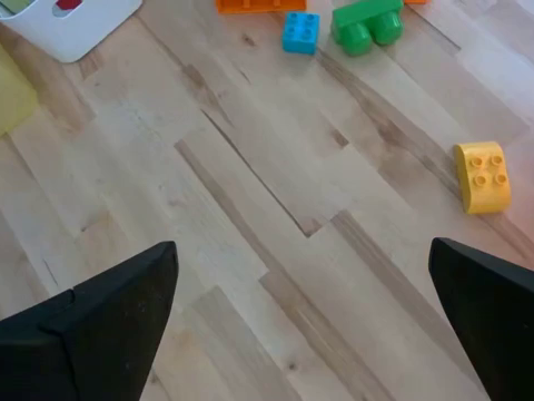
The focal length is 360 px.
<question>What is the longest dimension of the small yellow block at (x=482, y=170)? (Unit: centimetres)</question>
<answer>5.9</answer>
